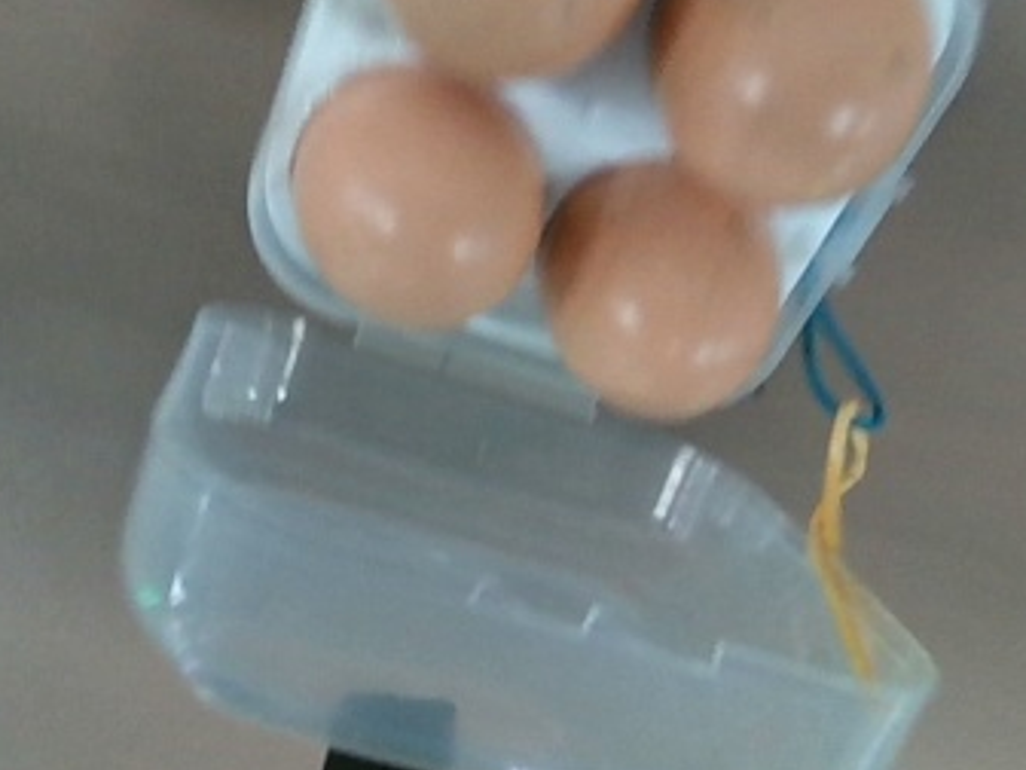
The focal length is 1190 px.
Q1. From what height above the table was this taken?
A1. approximately 0.213m

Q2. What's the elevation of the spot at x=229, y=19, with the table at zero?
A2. approximately 0.000m

